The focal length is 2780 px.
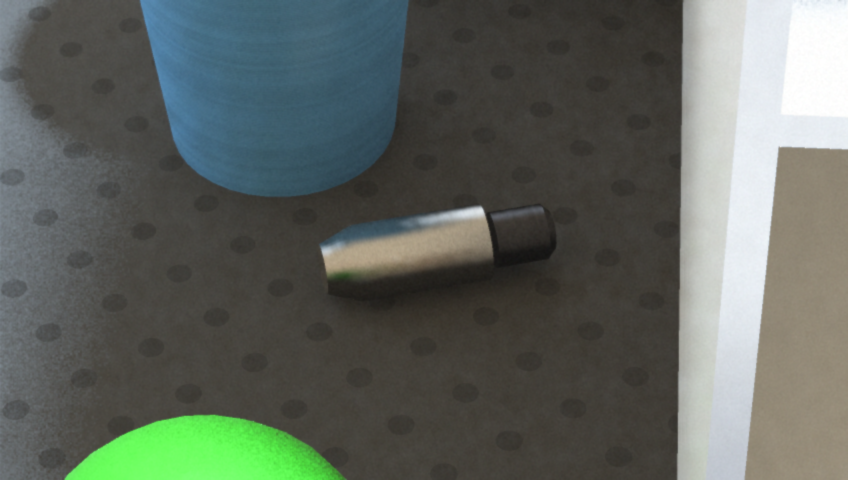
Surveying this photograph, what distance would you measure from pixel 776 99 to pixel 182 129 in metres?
0.250

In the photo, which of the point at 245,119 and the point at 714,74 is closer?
the point at 714,74

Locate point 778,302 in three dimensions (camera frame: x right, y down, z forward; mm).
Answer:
(70, 12, 549)

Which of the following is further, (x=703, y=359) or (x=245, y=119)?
(x=245, y=119)

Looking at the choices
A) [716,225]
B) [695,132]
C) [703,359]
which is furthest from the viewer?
[695,132]

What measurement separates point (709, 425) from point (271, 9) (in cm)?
17.6

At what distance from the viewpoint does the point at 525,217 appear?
1.824ft

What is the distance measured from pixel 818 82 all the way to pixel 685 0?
0.255 m

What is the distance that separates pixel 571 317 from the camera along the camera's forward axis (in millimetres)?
554

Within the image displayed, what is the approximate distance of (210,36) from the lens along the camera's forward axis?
1.796ft

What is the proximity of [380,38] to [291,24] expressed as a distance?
2.5 cm

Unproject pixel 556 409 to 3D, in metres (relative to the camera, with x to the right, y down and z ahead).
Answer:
(0.026, 0.033, 0.537)

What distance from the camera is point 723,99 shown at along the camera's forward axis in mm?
393

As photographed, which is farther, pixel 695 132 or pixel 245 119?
pixel 245 119

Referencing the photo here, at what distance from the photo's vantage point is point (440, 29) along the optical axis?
2.031 feet

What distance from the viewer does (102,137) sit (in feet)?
1.952

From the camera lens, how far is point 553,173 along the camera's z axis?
1.919 ft

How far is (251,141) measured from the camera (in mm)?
568

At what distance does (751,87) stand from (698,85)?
0.504 feet

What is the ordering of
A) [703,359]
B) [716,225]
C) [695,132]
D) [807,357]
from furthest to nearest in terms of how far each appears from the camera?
[807,357]
[695,132]
[703,359]
[716,225]

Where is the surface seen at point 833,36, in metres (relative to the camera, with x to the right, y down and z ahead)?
(0.053, -0.026, 0.360)

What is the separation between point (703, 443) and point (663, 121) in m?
0.194

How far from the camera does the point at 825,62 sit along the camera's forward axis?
0.357m
